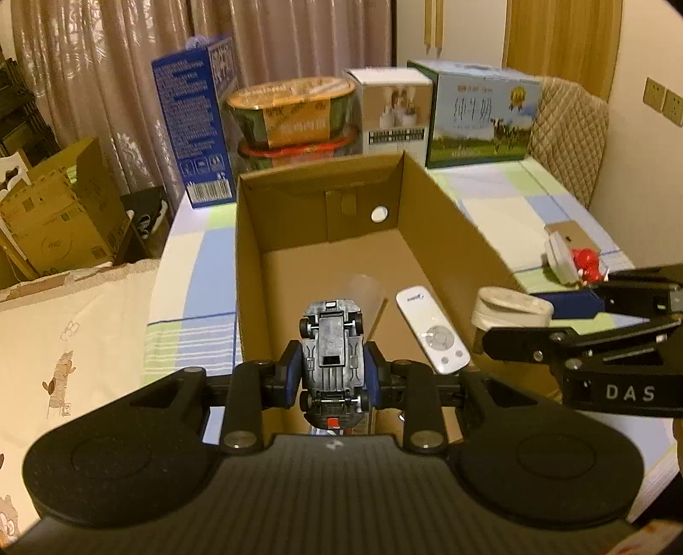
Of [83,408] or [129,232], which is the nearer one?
[83,408]

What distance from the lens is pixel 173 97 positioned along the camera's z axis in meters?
0.380

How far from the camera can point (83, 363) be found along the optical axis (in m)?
0.604

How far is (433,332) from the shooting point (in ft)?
1.078

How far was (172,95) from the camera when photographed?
1.236ft

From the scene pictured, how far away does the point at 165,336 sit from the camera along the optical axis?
35.5cm

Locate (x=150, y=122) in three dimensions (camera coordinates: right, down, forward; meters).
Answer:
(-0.885, -0.713, 1.231)

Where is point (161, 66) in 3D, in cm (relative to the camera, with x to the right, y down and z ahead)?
(-24.8, -29.3, 33.9)

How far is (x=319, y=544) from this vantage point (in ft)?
0.113

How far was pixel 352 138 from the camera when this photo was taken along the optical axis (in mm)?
515

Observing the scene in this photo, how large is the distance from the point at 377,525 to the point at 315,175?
0.370 m

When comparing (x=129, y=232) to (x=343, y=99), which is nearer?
(x=343, y=99)

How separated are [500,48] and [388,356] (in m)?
0.779

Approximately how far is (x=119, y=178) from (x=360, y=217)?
1.583 meters

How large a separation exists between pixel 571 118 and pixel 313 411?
0.982 meters

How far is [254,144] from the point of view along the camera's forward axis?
474 millimetres

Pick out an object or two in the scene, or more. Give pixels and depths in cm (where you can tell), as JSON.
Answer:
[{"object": "grey toy car", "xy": [333, 346], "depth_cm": 14.2}, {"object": "white remote", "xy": [431, 331], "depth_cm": 33.0}, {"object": "white box", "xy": [395, 111], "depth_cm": 49.5}, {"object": "adapter", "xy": [510, 310], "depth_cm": 15.7}, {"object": "blue carton", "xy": [194, 124], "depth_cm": 41.9}, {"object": "clear plastic cup", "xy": [365, 290]}]

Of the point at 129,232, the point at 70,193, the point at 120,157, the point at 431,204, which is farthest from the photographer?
the point at 120,157
